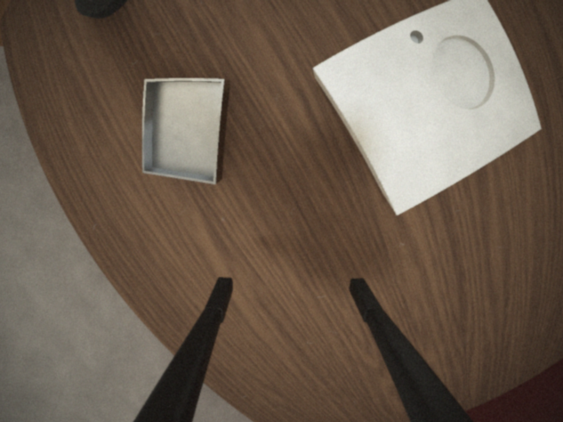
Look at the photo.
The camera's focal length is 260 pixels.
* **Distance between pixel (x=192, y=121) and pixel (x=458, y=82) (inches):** 8.3 in
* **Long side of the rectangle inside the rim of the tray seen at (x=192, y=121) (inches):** 3.3 in
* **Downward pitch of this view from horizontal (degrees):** 66°
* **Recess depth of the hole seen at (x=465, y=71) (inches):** 0.3 in
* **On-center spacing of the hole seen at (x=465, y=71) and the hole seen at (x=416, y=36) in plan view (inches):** 1.5 in
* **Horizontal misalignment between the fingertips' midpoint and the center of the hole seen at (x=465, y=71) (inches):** 6.9 in
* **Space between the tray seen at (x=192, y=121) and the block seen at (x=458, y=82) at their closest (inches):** 2.7 in
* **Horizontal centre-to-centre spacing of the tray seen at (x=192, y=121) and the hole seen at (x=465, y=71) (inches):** 8.6 in
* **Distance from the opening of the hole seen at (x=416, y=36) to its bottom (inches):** 0.4 in
